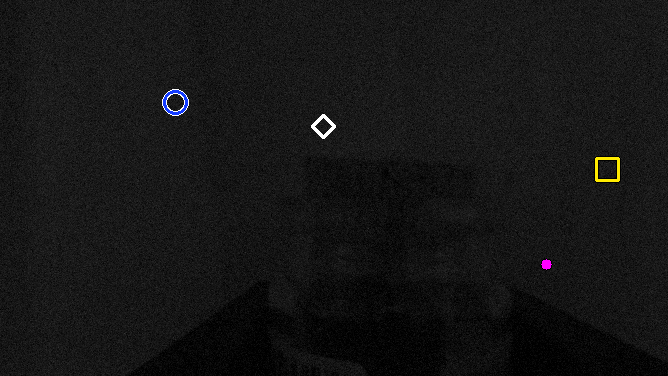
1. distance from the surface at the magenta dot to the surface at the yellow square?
Best guess: 2.7 cm.
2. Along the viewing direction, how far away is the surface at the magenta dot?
The camera is 12.1 cm from the surface at the magenta dot.
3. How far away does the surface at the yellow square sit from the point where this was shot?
The surface at the yellow square sits about 12.3 cm away.
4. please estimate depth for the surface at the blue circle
The depth is 13.1 cm.
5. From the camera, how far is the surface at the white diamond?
12.8 cm or so.
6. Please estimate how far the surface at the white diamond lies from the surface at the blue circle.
Close to 3.8 cm.
